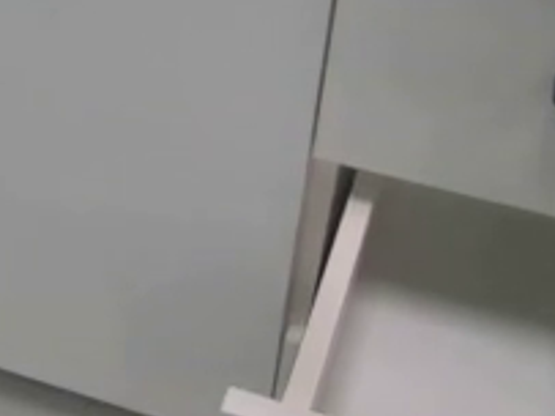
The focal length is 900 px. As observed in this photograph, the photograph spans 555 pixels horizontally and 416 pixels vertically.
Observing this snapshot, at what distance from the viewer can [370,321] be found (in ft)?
2.506

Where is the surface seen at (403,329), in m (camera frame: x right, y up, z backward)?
(0.101, -0.101, -0.761)

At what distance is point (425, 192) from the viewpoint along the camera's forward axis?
2.822 ft

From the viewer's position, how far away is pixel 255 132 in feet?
2.096

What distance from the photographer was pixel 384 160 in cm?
62.4

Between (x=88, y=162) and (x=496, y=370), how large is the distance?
36.6 cm

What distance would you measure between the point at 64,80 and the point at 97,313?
0.917ft

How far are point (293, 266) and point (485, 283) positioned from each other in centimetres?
18.1

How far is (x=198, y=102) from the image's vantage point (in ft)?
2.066

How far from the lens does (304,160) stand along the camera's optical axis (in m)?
0.644

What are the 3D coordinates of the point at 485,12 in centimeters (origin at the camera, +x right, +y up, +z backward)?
(11.3, 10.9, -52.9)

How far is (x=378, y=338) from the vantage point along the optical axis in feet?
2.466

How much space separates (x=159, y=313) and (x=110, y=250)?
8.5cm

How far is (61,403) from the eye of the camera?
107.3 centimetres

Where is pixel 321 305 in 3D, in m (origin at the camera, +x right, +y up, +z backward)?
(0.026, -0.064, -0.599)

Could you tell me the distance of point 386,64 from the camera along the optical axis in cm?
57.0

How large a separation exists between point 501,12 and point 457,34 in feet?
0.092

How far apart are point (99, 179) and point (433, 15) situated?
0.300m
